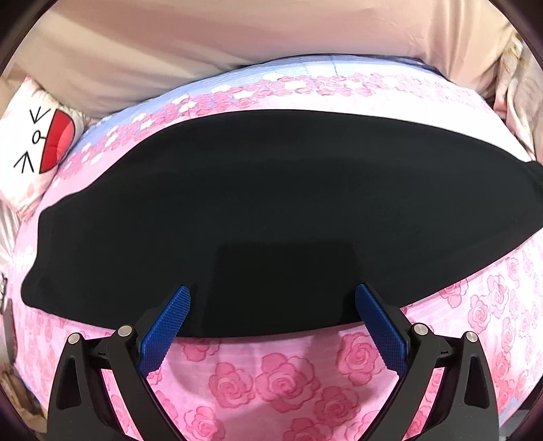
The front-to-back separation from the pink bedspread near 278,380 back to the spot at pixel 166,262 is 1.6 in.
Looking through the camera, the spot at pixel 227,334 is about 4.7 in away.
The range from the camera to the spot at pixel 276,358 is 4.4 in.
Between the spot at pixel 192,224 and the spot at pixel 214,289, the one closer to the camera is the spot at pixel 214,289.
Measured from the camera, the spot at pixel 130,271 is 5.7 in away.
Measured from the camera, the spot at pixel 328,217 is 5.7 in away.
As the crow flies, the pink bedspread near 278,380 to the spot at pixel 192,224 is 5.1 in.
